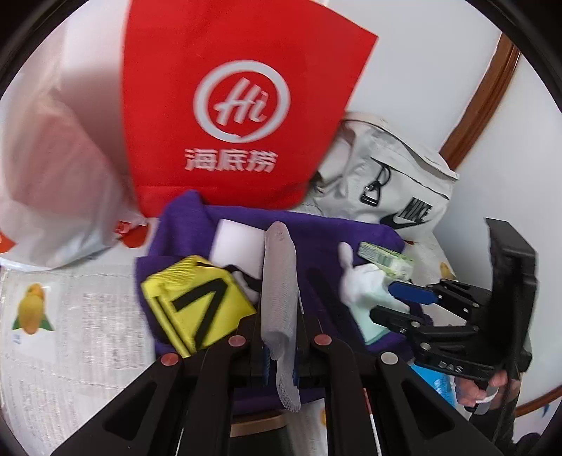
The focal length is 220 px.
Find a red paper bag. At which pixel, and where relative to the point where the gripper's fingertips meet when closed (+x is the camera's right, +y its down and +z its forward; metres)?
[239,105], offset (-0.034, -0.158, 0.032)

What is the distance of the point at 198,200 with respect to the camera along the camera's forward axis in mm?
226

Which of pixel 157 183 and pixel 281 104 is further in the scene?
pixel 157 183

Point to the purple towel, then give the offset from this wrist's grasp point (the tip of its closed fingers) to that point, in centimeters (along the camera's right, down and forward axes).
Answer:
[327,239], offset (7.0, -4.1, 16.7)

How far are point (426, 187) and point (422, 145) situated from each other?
0.301 ft

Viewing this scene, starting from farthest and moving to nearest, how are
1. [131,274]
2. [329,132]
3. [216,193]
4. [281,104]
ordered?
[216,193] → [329,132] → [131,274] → [281,104]

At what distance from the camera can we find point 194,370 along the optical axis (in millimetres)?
63

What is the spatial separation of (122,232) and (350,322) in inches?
11.85

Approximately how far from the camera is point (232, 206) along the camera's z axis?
24.7 cm

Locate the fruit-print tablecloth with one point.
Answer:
[70,316]

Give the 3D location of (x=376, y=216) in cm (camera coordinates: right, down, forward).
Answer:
(15.7, -4.3, 31.6)

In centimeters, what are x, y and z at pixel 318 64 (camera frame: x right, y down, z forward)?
(3.7, -16.3, 14.3)

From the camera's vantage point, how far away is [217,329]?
0.17 m

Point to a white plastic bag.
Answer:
(53,168)

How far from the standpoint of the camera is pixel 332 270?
280 millimetres

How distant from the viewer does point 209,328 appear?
0.16m

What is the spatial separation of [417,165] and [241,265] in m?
0.31

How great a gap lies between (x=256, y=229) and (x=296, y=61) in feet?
0.57

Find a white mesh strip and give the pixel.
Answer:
(279, 281)

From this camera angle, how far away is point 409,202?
30.0cm

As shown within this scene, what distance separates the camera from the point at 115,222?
0.668 ft

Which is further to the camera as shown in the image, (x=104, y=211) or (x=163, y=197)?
(x=163, y=197)
